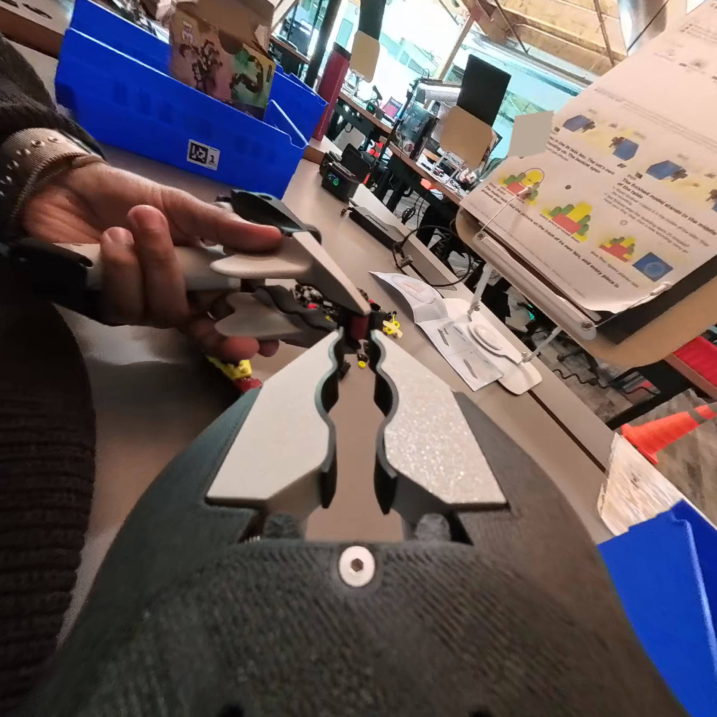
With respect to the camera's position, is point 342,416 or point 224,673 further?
point 342,416

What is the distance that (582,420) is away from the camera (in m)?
0.533

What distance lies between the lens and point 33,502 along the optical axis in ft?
0.391

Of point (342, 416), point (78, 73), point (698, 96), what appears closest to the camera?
point (342, 416)

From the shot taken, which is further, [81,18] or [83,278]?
[81,18]

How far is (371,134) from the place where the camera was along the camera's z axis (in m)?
2.278

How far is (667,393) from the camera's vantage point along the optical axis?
1.490 meters

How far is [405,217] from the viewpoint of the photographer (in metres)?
2.114

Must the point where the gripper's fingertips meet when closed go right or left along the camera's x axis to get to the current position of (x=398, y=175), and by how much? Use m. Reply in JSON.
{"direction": "right", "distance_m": 0.288}

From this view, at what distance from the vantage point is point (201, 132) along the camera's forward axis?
41.2 centimetres

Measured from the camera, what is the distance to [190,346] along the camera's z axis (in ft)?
0.809

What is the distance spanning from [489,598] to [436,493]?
2.0cm

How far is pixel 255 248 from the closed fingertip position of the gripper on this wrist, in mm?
74

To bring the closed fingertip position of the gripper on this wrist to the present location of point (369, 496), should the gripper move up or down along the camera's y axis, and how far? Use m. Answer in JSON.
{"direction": "down", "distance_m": 0.122}

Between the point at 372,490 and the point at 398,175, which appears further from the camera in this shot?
the point at 398,175

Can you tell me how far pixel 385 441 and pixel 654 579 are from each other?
0.280m

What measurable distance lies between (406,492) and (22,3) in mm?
917

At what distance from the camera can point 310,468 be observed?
0.230ft

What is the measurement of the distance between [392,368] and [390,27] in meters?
7.116

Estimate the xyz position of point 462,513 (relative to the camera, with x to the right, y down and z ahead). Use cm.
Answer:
(2.1, 3.2, 6.2)

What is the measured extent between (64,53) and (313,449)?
1.677 ft

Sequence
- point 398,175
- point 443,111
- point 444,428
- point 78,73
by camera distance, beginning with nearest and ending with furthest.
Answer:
point 444,428 < point 78,73 < point 443,111 < point 398,175

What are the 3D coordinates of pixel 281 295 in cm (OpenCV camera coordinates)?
(-5.1, -4.1, 19.7)

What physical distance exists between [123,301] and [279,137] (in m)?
0.419

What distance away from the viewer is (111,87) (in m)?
0.347

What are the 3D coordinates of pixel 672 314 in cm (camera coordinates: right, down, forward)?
(36.4, -5.1, 34.9)

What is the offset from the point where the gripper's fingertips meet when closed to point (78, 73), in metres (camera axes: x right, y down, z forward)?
(-0.306, -0.297, 0.176)
